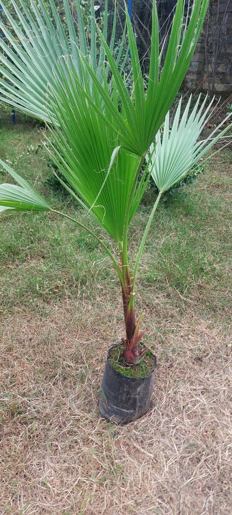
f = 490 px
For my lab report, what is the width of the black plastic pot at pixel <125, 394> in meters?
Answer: 0.19 meters.
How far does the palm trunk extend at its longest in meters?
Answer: 0.40 meters.
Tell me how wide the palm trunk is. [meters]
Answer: 0.06 meters.
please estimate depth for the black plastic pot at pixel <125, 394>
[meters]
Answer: 1.81 meters.
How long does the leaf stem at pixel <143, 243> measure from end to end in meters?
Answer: 0.40 meters.
